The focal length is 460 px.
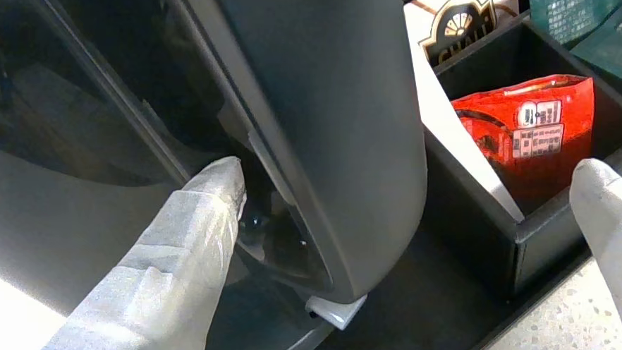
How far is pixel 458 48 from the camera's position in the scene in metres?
0.231

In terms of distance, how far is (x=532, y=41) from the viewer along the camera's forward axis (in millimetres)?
215

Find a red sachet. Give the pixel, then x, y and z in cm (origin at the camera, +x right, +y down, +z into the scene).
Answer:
[534, 129], at (10.2, -2.1, 19.9)

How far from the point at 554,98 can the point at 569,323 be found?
102mm

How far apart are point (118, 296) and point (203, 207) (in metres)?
0.030

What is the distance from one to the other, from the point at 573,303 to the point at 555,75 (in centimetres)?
10.5

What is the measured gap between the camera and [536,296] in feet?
0.654

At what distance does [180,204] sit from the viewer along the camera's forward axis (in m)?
0.117

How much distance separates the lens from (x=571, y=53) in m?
0.206

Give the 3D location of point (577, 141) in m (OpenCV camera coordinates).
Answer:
(0.123, -0.016, 0.198)

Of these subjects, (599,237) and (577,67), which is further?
(577,67)

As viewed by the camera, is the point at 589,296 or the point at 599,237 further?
the point at 589,296

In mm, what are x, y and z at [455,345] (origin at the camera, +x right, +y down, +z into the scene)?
(67, 79, 201)

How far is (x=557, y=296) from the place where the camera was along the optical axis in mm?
201

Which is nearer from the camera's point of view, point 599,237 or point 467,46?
point 599,237

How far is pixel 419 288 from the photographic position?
221mm

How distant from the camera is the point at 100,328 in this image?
8.5 centimetres

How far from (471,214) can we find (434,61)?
0.283 ft
